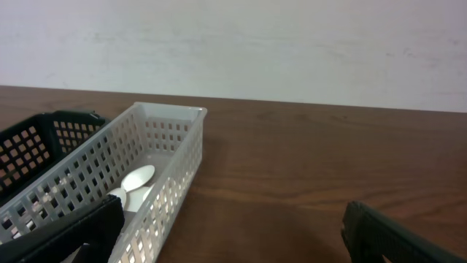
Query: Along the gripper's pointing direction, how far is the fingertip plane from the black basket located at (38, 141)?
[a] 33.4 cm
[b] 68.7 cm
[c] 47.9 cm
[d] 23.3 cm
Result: d
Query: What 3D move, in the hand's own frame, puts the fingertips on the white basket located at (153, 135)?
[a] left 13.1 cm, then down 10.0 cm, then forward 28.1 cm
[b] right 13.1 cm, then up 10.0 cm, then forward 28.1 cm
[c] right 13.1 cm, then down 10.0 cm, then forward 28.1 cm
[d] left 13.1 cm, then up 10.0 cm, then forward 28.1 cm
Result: a
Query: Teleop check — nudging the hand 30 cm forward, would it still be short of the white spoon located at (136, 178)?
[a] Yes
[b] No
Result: b
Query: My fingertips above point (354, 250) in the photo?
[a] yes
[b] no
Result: a
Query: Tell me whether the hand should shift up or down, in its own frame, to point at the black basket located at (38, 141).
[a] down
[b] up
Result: a
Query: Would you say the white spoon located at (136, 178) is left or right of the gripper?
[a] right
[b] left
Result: b
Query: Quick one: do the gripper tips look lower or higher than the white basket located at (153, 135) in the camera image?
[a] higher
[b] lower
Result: b
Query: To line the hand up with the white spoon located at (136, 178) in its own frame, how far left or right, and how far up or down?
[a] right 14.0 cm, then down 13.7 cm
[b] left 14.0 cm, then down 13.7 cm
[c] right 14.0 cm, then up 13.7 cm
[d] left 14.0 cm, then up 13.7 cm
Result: b
